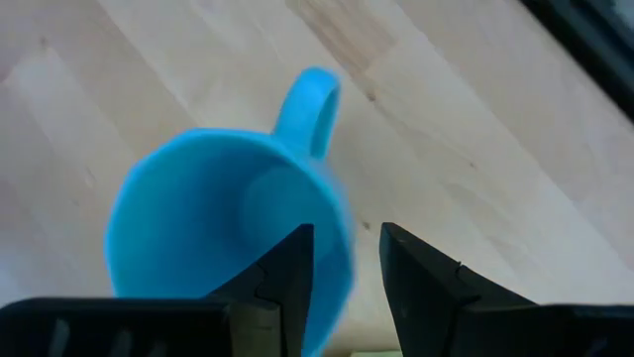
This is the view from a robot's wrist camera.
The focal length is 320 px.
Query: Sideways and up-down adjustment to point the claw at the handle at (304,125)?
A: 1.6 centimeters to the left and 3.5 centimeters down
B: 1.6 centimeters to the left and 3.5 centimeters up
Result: B
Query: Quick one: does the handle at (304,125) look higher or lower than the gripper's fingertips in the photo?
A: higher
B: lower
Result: A
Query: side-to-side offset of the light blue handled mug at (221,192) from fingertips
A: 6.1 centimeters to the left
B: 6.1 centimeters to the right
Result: A
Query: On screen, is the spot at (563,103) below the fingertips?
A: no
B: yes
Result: A
